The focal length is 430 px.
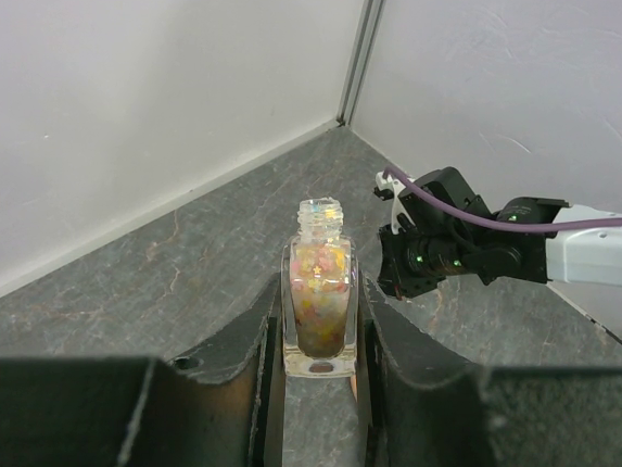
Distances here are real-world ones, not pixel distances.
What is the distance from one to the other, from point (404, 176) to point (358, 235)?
0.937 ft

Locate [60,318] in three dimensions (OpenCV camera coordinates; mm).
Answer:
(-342, 116, 592)

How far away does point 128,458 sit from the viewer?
3.0cm

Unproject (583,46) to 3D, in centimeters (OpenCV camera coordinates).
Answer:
(38.9, -26.8, 58.2)

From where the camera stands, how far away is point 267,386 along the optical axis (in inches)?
3.05

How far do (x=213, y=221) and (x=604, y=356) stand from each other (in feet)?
2.261

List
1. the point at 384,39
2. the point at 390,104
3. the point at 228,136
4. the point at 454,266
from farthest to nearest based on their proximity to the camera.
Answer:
1. the point at 390,104
2. the point at 384,39
3. the point at 228,136
4. the point at 454,266

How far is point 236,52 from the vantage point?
2.122ft

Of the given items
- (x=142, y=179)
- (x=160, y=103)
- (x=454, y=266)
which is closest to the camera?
(x=454, y=266)

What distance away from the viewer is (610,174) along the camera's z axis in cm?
63.8

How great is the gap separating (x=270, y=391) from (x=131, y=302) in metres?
0.599

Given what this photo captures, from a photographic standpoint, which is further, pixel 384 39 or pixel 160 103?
pixel 384 39

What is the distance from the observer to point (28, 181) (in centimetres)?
54.9

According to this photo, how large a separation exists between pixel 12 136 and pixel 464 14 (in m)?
0.670

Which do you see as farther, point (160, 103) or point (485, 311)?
point (485, 311)

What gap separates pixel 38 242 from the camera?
61.7cm

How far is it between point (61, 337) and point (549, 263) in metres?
0.596

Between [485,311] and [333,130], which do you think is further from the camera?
[333,130]

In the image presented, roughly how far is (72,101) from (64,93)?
13 mm

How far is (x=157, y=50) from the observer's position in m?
0.555

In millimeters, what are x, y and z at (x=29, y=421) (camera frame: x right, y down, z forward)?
(-21, 14, 32)

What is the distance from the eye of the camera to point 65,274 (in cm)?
63.2

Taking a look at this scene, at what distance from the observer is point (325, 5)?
713 mm
